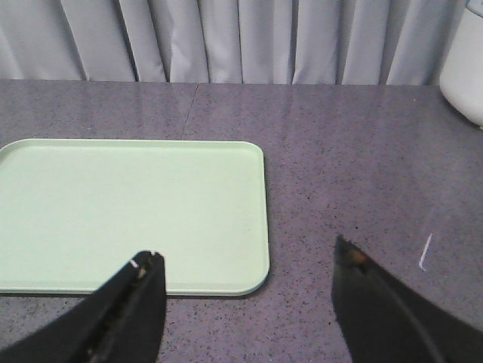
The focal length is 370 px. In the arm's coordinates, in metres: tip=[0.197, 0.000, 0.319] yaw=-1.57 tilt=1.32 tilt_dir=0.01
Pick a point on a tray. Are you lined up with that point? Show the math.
Tray: pixel (86, 203)
Where the gripper would land if it went straight down: below the picture
Error right in the picture ~ -0.200 m
Error up in the picture ~ 0.276 m
Picture right, in the arm's axes = (cos(yaw), sin(yaw)) = (cos(-1.57), sin(-1.57)) = (0.001, -1.000)
Picture up, in the arm's axes = (-sin(yaw), cos(yaw)) = (1.000, 0.001)
Move = error right * picture right + error up * picture up = -0.200 * (0.001, -1.000) + 0.276 * (1.000, 0.001) = (0.276, 0.200) m
New position = tip + move = (0.197, 0.000) + (0.276, 0.200) = (0.473, 0.200) m
Distance to move = sqrt(0.276**2 + 0.200**2) = 0.341 m
Lined up (within 0.02 m)? 0.341 >= 0.02, so no
